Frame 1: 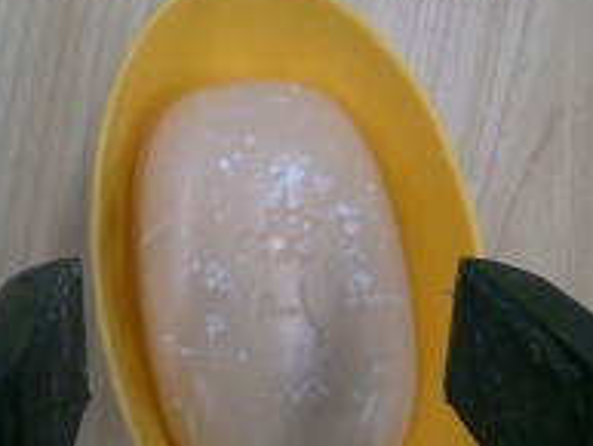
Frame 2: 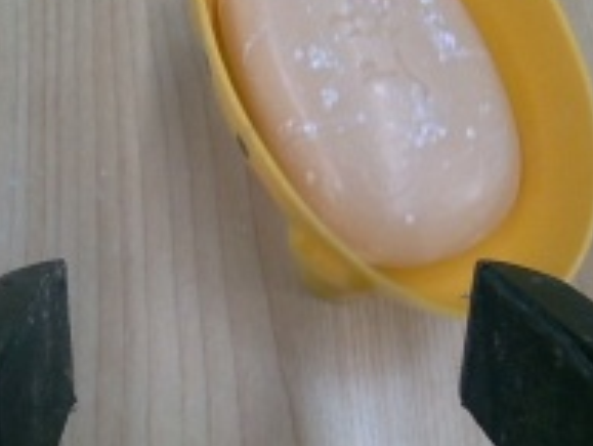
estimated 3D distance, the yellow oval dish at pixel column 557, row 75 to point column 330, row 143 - 0.057 meters
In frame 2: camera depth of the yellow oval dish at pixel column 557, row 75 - 0.162 meters
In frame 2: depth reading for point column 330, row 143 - 0.144 meters
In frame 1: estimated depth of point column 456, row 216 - 0.138 meters
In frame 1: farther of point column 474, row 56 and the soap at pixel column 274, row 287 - point column 474, row 56
